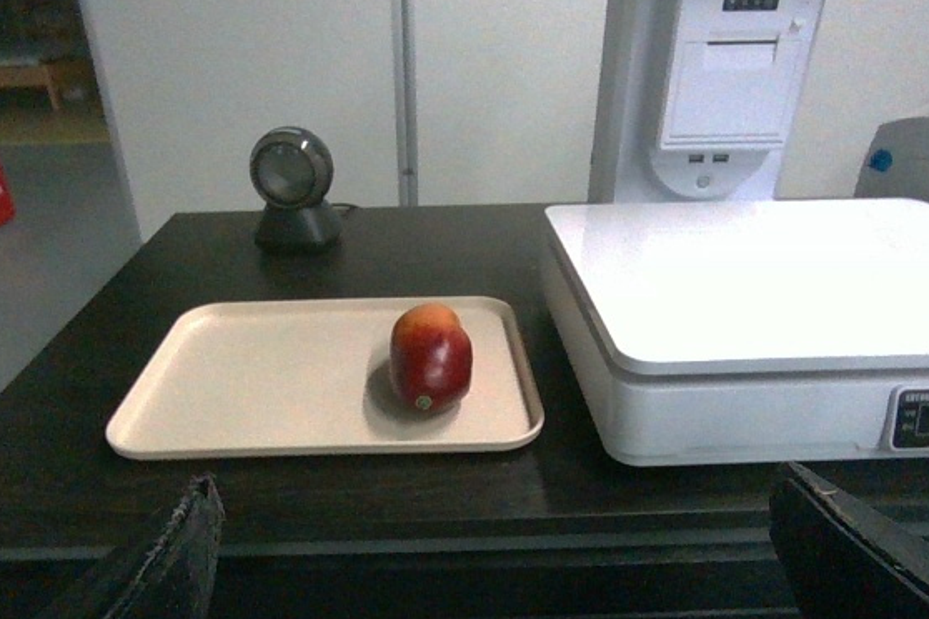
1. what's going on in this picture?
a reddish mango-like fruit sits on a beige tray on a dark table, next to a white scale-like machine and a small round device on a stand.
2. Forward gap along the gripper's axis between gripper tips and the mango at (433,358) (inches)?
12.4
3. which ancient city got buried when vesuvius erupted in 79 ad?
pompeii
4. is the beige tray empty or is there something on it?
it has one piece of fruit on it, with the rest of the tray bare.
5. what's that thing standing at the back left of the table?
a dark round device on a stand
